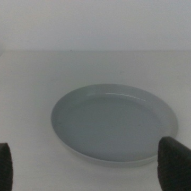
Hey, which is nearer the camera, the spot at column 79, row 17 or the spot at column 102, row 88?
spot at column 102, row 88
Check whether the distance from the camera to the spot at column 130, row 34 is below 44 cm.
No
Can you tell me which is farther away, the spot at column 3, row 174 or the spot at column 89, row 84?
spot at column 89, row 84
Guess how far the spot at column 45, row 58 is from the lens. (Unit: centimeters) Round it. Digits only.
60
